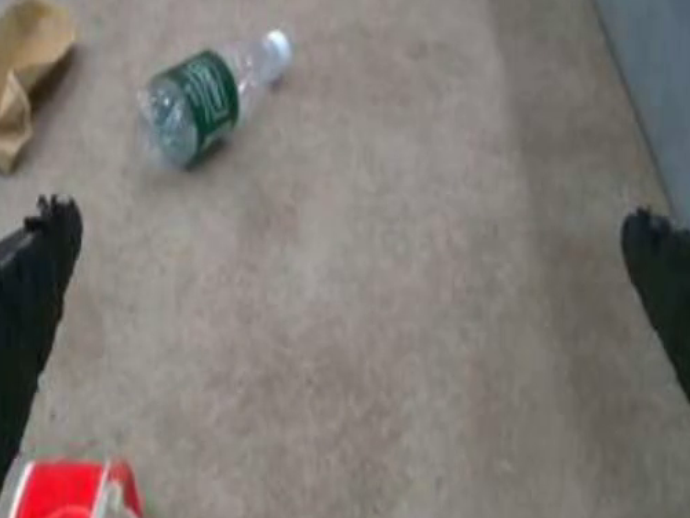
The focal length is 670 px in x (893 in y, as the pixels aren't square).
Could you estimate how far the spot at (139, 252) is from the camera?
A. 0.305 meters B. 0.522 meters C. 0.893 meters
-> B. 0.522 meters
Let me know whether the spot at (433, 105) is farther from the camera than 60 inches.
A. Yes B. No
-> B. No
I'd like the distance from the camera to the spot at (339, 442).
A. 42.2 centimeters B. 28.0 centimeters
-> A. 42.2 centimeters
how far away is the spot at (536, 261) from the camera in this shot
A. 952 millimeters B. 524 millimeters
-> B. 524 millimeters
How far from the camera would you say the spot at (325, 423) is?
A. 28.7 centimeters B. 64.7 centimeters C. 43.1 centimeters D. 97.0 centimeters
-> C. 43.1 centimeters
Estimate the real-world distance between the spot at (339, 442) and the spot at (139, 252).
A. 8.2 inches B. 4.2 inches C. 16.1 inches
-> A. 8.2 inches
